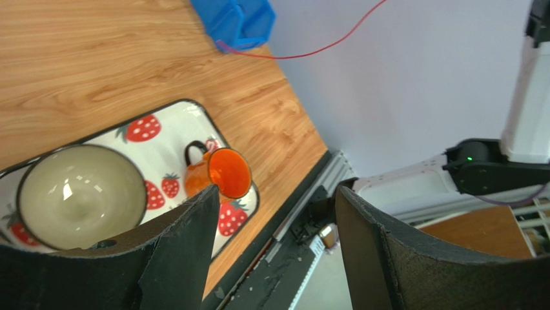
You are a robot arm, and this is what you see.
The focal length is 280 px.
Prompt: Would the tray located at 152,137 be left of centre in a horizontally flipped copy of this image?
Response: no

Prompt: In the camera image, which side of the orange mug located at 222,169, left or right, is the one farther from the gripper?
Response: left

